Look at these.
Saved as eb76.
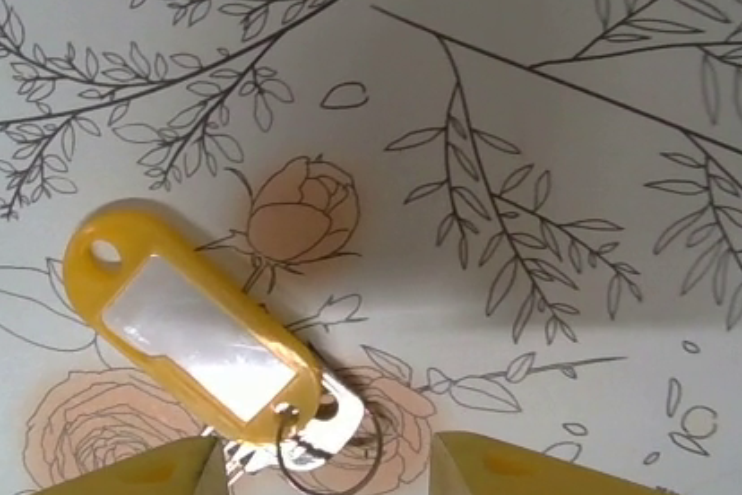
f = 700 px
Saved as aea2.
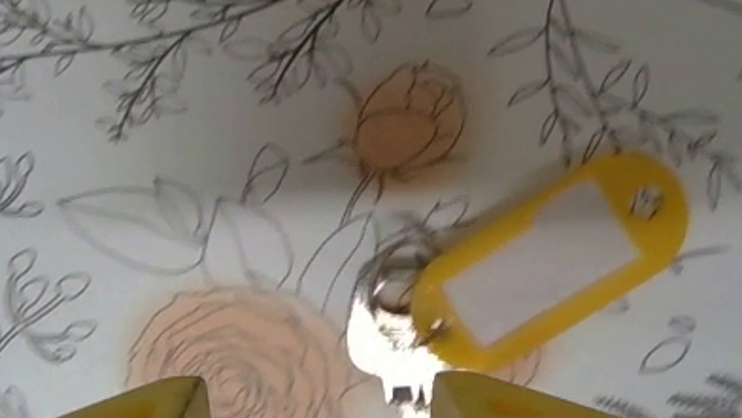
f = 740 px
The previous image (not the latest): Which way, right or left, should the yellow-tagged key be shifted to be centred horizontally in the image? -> right
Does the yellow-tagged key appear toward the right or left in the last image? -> right
